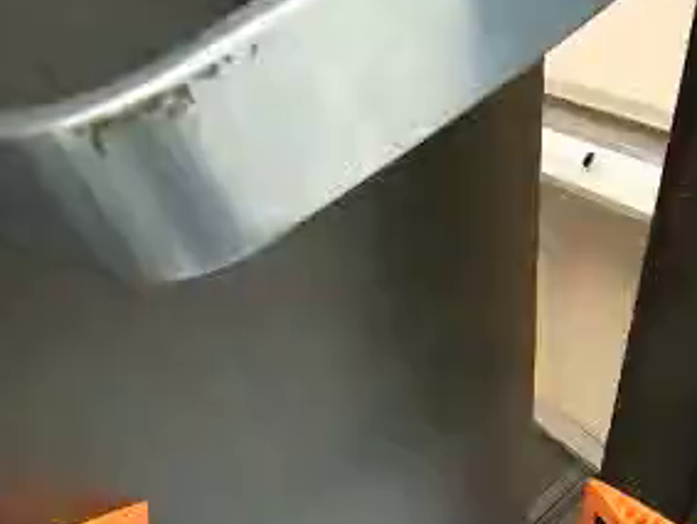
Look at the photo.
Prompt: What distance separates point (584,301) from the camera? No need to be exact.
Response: Approx. 94 cm

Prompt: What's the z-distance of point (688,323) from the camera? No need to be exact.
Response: Approx. 23 cm

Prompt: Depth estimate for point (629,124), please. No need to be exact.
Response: Approx. 62 cm

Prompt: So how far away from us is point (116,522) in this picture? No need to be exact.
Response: Approx. 15 cm

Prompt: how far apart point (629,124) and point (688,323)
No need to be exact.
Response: Approx. 45 cm

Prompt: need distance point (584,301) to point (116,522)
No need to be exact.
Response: Approx. 91 cm

